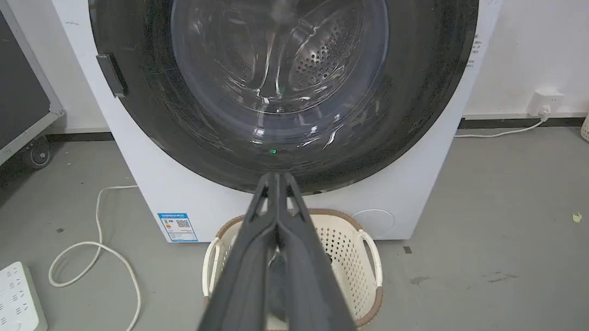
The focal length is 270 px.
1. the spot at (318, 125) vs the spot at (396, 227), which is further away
spot at (396, 227)
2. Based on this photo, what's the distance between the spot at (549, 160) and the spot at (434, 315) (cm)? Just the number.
78.0
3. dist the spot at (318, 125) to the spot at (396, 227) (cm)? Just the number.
33.2
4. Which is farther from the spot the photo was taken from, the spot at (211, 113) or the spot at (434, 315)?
spot at (434, 315)
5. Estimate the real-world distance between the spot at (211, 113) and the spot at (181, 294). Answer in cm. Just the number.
42.4
